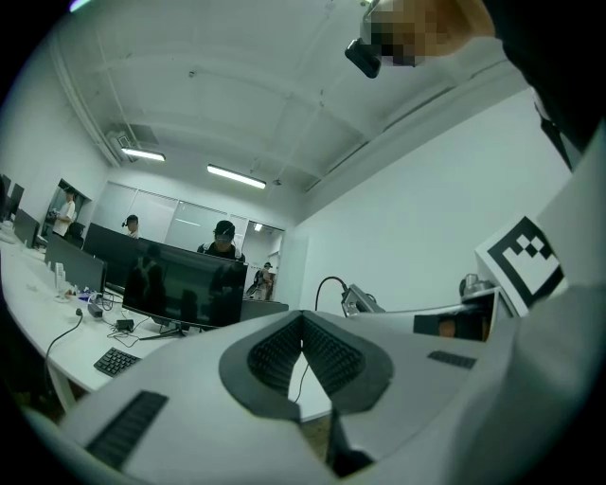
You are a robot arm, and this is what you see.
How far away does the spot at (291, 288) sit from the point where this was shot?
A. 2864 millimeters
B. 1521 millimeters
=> A
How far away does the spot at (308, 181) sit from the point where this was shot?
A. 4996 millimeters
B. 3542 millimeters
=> B
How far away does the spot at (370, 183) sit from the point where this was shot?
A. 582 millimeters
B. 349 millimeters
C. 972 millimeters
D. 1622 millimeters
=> D
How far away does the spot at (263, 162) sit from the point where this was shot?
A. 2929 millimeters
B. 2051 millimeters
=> A
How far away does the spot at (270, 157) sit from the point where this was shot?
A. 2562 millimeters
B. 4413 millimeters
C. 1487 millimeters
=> A
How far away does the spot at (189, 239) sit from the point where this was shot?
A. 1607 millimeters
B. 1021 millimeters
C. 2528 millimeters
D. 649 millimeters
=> C
